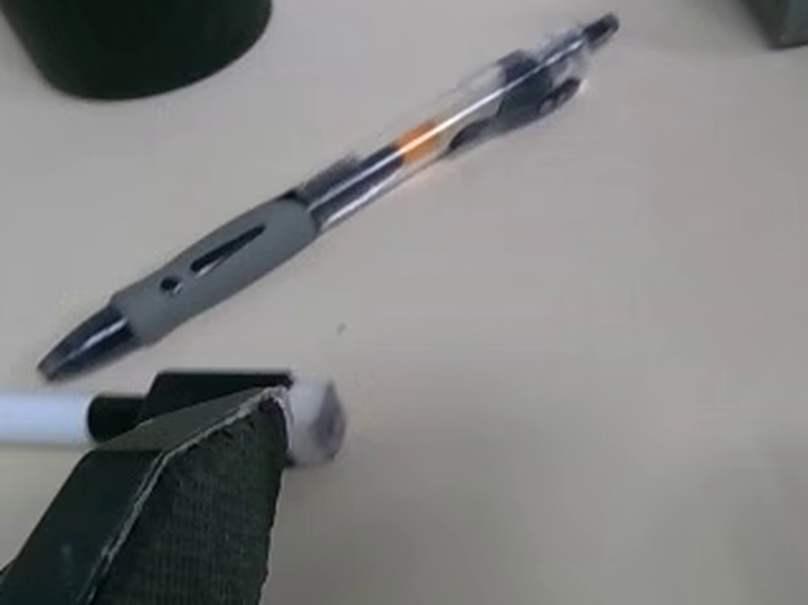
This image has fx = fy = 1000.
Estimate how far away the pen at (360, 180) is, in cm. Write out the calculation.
Physical size ≈ 15.2 cm
Opposite edges: (38, 367), (615, 34)
Apparent size = √((615 - 38)² + (367 - 34)²) = 666 px
Depth = focal length × physical size / apparent size = 1000 × 15.2 / 666 = 22.8 cm
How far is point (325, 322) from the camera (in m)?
0.20
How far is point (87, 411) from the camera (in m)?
0.18
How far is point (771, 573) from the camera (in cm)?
15.0
